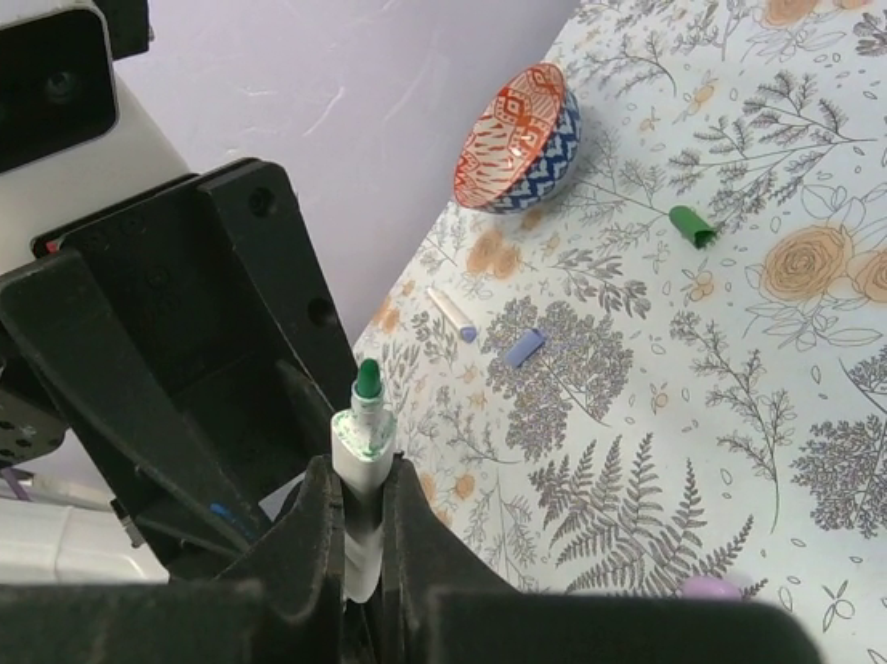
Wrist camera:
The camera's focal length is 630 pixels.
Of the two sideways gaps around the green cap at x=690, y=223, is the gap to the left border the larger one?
yes

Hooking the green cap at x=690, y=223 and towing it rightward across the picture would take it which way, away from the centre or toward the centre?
away from the centre

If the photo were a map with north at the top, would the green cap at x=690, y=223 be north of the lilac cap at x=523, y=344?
yes

